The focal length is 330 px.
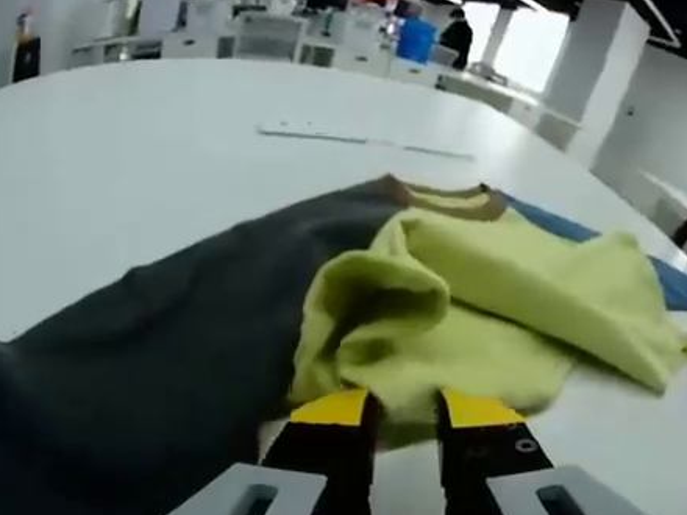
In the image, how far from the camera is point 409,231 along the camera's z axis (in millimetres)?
185

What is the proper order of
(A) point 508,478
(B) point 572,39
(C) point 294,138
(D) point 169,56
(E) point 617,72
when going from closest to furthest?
1. (A) point 508,478
2. (C) point 294,138
3. (D) point 169,56
4. (E) point 617,72
5. (B) point 572,39

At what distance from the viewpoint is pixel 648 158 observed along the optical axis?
284.8cm

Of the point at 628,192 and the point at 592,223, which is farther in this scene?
the point at 628,192

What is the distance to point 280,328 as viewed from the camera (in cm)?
14.6

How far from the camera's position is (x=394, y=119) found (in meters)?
0.499

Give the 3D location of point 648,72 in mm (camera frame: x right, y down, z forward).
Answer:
(4088, -2662, 2552)

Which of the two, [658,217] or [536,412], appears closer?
[536,412]

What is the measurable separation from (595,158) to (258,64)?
4581 mm

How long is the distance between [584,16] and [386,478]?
5.046 m

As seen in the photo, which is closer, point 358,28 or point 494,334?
point 494,334

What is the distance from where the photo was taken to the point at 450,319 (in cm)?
16.9

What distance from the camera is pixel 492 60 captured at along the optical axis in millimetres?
4673

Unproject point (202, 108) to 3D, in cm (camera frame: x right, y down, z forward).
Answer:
(-20.3, -19.9, 39.5)

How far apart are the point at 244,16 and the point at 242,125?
190.4 centimetres

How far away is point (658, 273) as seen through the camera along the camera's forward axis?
27.7 centimetres

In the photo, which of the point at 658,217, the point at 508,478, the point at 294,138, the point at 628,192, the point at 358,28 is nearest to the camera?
the point at 508,478

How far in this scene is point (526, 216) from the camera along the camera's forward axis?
0.997ft

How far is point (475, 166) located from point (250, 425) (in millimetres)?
409

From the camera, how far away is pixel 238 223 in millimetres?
210

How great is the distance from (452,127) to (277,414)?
0.571 meters

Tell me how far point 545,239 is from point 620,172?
16.044ft

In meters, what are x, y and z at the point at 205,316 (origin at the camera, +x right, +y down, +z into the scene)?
(-0.066, 0.027, 0.146)
